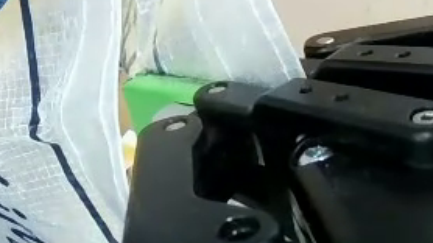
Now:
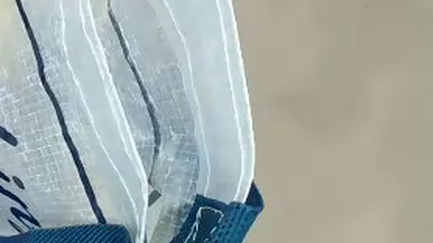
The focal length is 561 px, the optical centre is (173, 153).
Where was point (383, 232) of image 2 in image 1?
out of view
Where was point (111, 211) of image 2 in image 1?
out of view
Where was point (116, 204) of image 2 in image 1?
out of view
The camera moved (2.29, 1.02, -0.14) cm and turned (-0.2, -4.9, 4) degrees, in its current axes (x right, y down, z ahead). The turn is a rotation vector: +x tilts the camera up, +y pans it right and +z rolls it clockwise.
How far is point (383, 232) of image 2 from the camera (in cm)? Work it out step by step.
In image 1: out of view, so can't triangulate
Depth ≈ 47.5 cm
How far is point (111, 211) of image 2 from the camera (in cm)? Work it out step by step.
In image 1: out of view, so can't triangulate
Depth ≈ 12.2 cm
